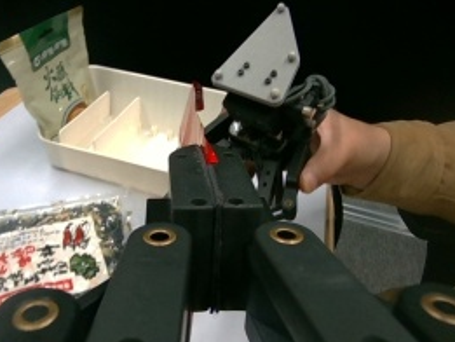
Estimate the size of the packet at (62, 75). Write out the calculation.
Physical size ~ 12.2 cm
Endpoints: (37, 25), (80, 111)
Size in pixels = sqrt((80 - 37)**2 + (111 - 25)**2) = 96 px
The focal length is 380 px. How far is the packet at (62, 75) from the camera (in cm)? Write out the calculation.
Distance from the camera = focal length * physical size / size in pixels = 380 * 12.2 / 96 = 48.3 cm
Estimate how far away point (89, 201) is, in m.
0.454
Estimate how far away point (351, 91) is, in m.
0.928
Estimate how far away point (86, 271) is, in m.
0.369
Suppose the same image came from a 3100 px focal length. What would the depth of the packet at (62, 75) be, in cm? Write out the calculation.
Distance from the camera = focal length * physical size / size in pixels = 3100 * 12.2 / 96 = 394.0 cm
